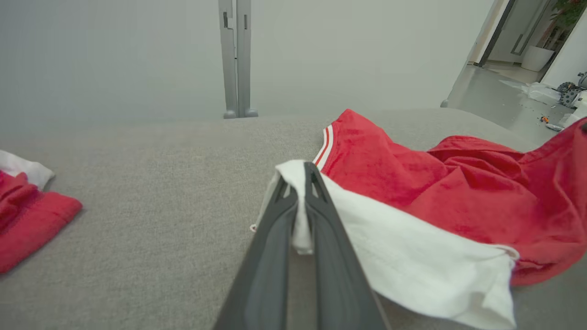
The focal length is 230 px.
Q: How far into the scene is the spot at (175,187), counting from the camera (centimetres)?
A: Roughly 23.0 centimetres
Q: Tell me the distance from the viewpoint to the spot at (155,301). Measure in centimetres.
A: Roughly 14.7 centimetres
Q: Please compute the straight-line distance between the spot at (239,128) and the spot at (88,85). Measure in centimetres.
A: Roughly 44.9 centimetres
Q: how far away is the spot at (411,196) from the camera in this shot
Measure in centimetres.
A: Roughly 21.9 centimetres
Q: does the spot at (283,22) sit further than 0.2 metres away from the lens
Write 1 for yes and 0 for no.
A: 1
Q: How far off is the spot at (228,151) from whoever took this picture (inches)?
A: Roughly 11.5 inches
